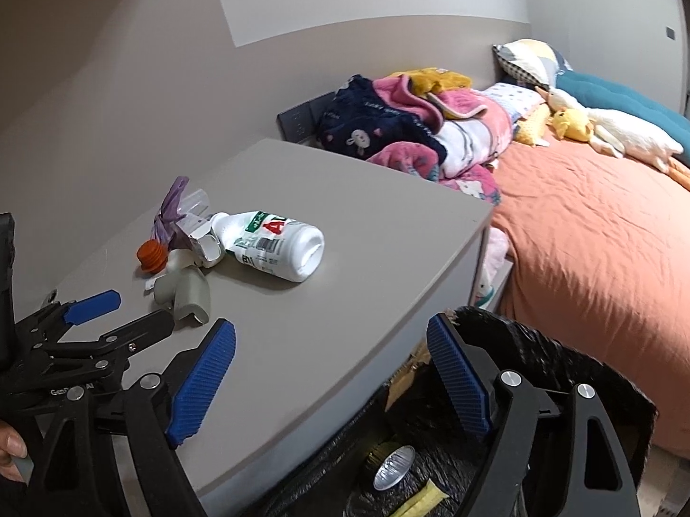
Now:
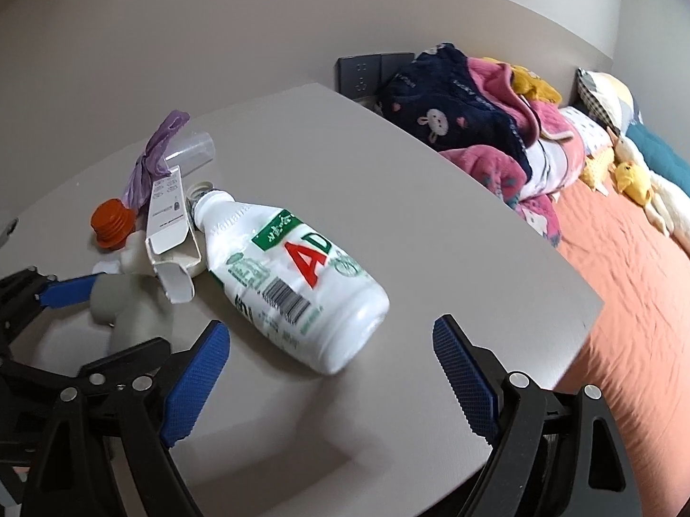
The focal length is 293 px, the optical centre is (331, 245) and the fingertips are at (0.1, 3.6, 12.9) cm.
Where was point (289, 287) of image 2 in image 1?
[268, 239]
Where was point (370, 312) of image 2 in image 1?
[308, 234]
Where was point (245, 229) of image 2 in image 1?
[240, 225]
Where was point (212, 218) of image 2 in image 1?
[220, 225]
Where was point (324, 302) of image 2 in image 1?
[285, 236]
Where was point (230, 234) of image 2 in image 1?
[232, 230]
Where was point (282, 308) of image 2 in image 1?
[266, 248]
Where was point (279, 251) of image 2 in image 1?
[260, 229]
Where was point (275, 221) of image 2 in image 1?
[255, 217]
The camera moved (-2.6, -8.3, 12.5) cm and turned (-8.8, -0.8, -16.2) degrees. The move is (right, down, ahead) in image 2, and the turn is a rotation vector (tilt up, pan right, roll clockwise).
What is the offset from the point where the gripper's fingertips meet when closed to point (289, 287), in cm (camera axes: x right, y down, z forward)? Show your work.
In image 1: (268, 239)
Lens distortion: small
Corrected for the turn = (268, 239) rotated by (8.8, 0.8, 16.2) degrees = (282, 177)
Parallax in y = 177 - 287 = -110 px
Pixels from centre = 177 - 245 = -68 px
Depth = (focal length * move down - pixels from centre * move ahead) / parallax = (293 * (-8.3) - (-68) * 12.5) / (-110) = (-2431.9 - (-850)) / (-110) = -1581.9 / (-110) = 14.4 cm
Right of the camera = (x - centre x) * depth / focal length = (289 - 331) * 14.4 / 293 = -2.1 cm
Down from the camera = (y - centre y) * depth / focal length = (287 - 245) * 14.4 / 293 = 2.1 cm
From the fingertips = (right, down, depth) - fingertips = (-2.1, 2.1, 14.4) - (0.1, 3.6, 12.9) = (-2.2, -1.5, 1.5) cm
Is that point where the fingertips would close? no
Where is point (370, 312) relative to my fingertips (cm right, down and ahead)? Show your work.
In image 1: (308, 234)
Lens distortion: small
Corrected for the turn = (308, 234) rotated by (8.8, 0.8, 16.2) degrees = (322, 183)
Parallax in y = 183 - 312 = -129 px
Pixels from centre = 183 - 245 = -62 px
Depth = (focal length * move down - pixels from centre * move ahead) / parallax = (293 * (-8.3) - (-62) * 12.5) / (-129) = (-2431.9 - (-775)) / (-129) = -1656.9 / (-129) = 12.8 cm
Right of the camera = (x - centre x) * depth / focal length = (370 - 331) * 12.8 / 293 = 1.7 cm
Down from the camera = (y - centre y) * depth / focal length = (312 - 245) * 12.8 / 293 = 2.9 cm
From the fingertips = (right, down, depth) - fingertips = (1.7, 2.9, 12.8) - (0.1, 3.6, 12.9) = (1.6, -0.7, -0.1) cm
Is that point where the fingertips would close? yes
